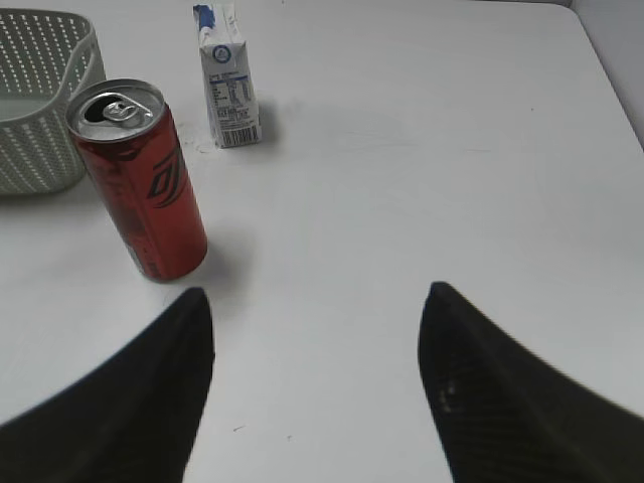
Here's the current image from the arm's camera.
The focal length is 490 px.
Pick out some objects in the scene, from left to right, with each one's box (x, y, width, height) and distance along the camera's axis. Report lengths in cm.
- gray plastic basket: [0, 9, 106, 186], 46.0 cm
- red soda can: [65, 79, 142, 202], 26.3 cm
- white drink carton: [193, 4, 69, 144], 41.9 cm

